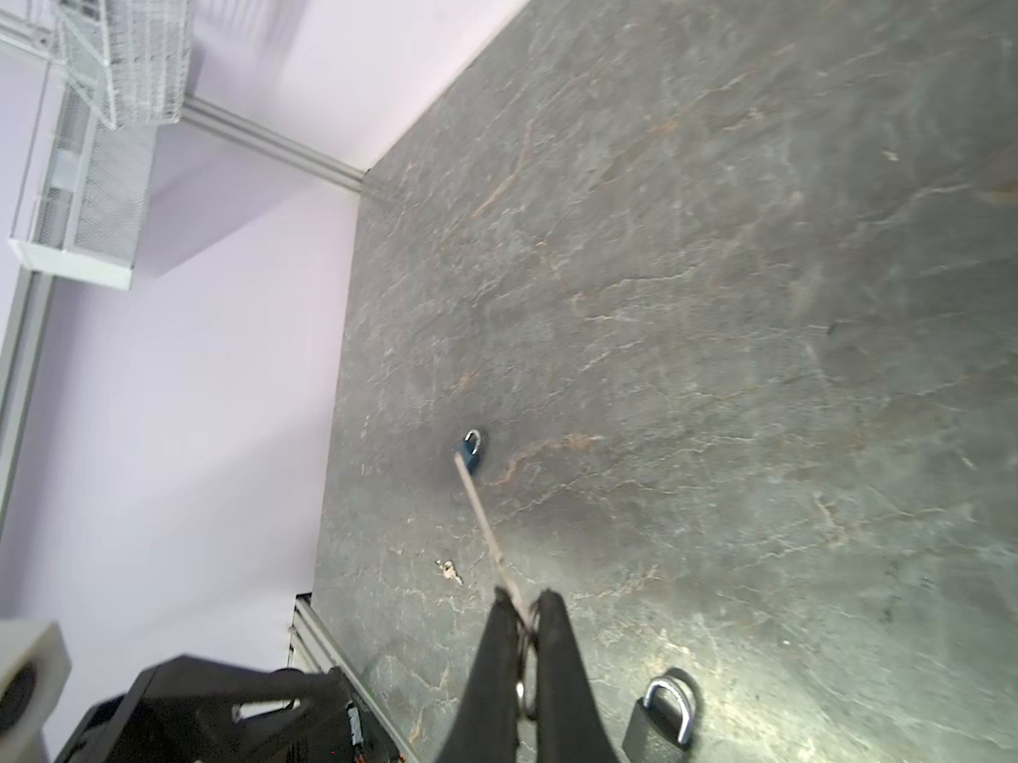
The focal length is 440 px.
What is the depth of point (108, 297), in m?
0.62
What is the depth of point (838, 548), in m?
0.19
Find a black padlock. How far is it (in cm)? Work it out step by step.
Location: (660, 736)
Opposite edges: (629, 721), (691, 731)
Size in the image = √((691 − 629)² + (731 − 721)²) = 63 px
Physical size ≈ 3.3 cm
Depth = focal length × physical size ÷ size in the image = 440 × 3.3 ÷ 63 = 23.0 cm
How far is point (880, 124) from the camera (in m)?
0.20
